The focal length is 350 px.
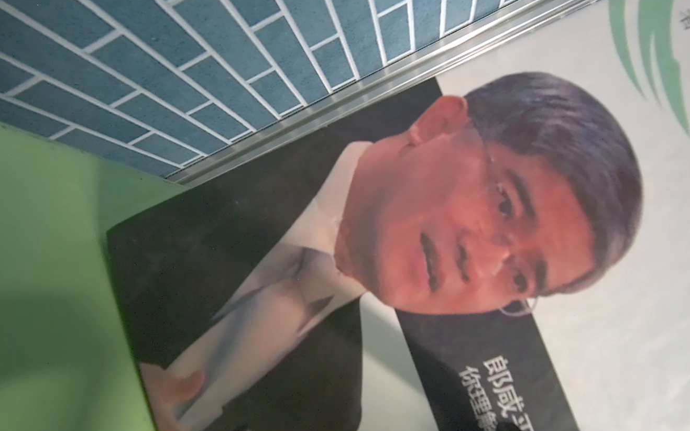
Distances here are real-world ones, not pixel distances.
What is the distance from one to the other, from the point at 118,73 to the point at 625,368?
1.367ft

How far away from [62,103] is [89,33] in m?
0.089

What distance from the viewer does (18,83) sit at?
325 mm

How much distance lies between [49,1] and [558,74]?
33.7 centimetres

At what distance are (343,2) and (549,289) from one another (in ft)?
1.129

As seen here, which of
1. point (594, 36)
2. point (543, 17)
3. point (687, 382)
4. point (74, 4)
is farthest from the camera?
point (543, 17)

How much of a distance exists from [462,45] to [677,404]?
45.6cm

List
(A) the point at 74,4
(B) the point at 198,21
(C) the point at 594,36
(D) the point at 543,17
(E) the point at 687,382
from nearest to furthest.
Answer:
(E) the point at 687,382
(C) the point at 594,36
(A) the point at 74,4
(B) the point at 198,21
(D) the point at 543,17

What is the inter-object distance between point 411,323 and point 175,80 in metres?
0.365

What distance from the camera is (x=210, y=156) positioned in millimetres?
526

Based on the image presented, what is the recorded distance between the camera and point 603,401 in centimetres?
9.1

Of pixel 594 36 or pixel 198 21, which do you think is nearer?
pixel 594 36

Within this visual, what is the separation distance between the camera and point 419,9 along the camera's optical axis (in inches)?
16.13

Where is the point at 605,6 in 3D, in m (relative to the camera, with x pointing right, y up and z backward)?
(0.091, 0.068, -0.120)

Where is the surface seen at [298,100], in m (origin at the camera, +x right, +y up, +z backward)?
(-0.059, 0.140, -0.483)

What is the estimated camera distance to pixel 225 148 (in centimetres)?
52.2

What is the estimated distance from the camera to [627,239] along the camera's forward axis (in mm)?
96

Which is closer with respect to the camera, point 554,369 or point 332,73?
point 554,369

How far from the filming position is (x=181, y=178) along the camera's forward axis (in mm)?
535

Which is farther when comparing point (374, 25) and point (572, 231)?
point (374, 25)

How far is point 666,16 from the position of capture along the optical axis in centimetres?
10.2

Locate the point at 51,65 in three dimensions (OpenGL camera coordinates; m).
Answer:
(-0.241, 0.115, -0.320)

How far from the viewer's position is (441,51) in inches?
18.28
